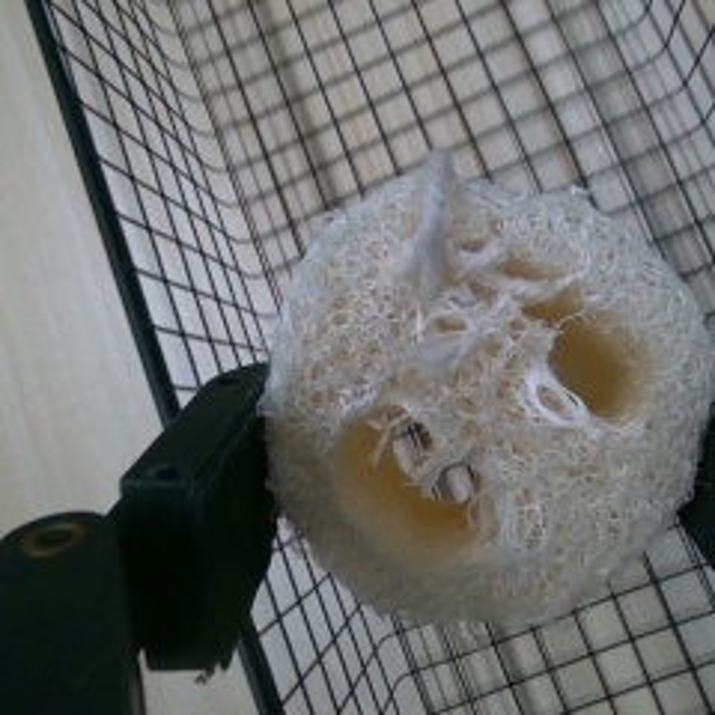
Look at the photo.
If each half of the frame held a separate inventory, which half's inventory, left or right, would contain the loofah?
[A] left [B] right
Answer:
B
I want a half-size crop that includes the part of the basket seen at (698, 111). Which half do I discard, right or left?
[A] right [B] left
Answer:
B
